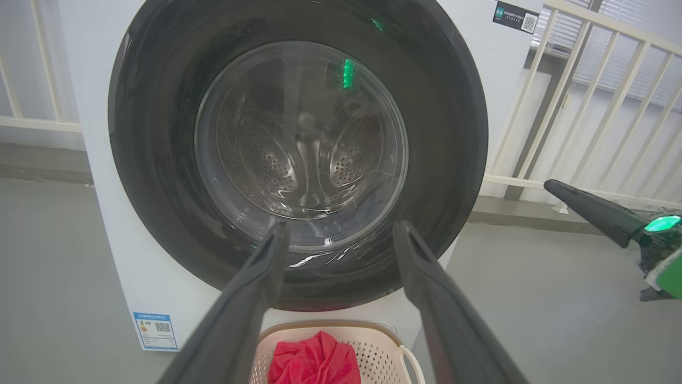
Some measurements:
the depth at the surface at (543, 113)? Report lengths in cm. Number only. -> 134.8
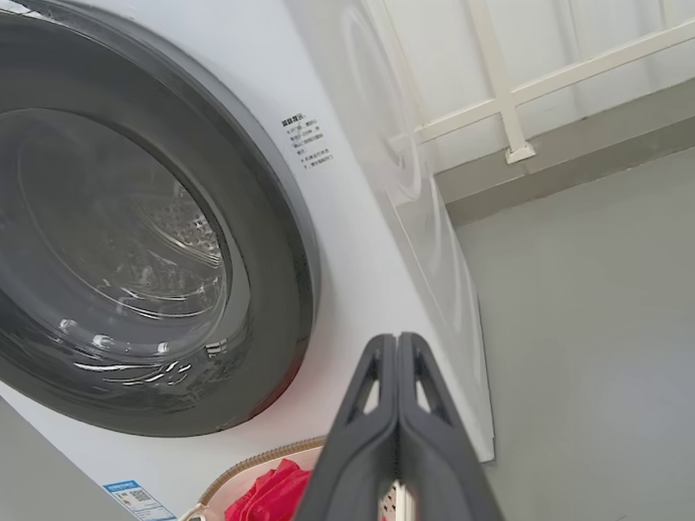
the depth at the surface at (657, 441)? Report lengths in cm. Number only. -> 52.5
